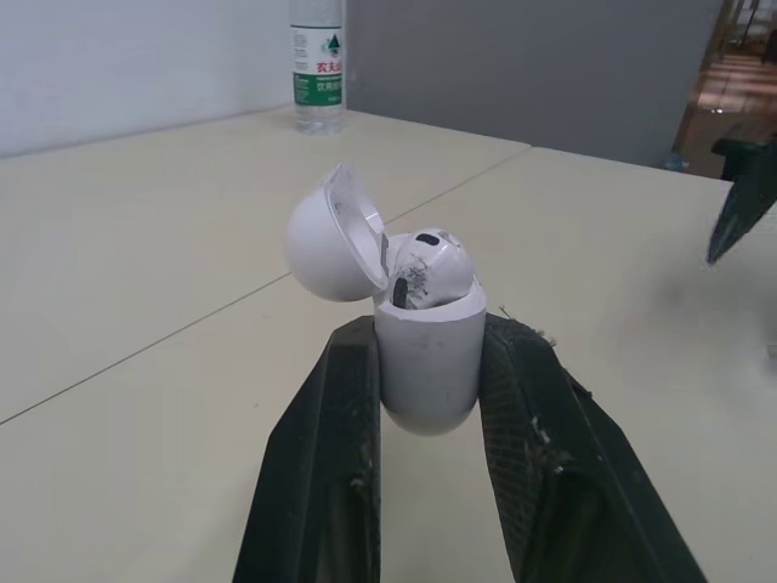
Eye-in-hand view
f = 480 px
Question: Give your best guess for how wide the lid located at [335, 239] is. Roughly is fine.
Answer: 0.02 m or so.

